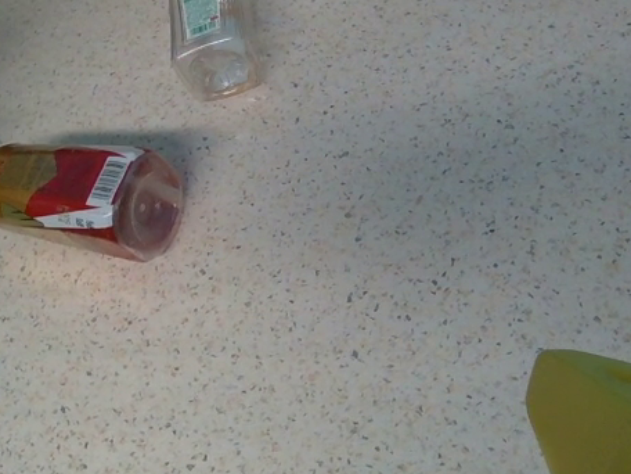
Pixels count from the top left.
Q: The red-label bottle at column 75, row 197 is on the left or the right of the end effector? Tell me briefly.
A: That's left.
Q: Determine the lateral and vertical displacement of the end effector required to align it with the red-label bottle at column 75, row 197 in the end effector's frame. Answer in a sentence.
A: Move the gripper 11.1 cm to the left and 8.7 cm down.
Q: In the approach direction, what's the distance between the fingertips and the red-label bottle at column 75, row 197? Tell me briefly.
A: Close to 22.7 cm.
